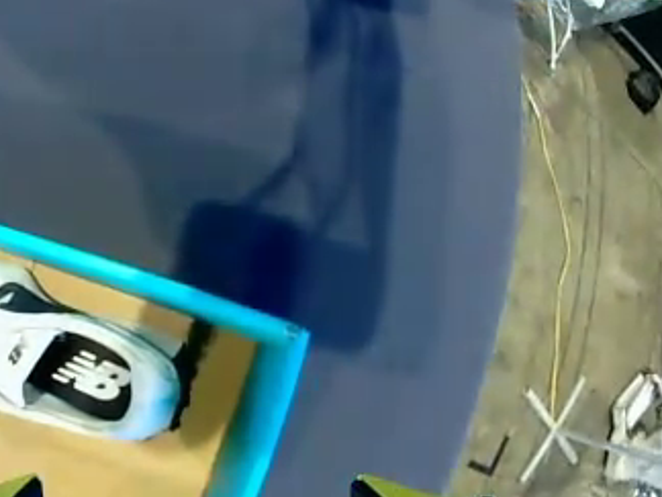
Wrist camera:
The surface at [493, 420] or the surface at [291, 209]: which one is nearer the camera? the surface at [291, 209]
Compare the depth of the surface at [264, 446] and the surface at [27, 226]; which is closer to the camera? the surface at [264, 446]
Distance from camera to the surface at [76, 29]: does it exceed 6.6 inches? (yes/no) yes
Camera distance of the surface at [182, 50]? 15.5 inches
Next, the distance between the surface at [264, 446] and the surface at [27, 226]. 11.4 inches
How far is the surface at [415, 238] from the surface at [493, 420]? 45.8 inches
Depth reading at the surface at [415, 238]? 16.7 inches
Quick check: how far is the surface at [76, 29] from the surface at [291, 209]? 12.0 inches
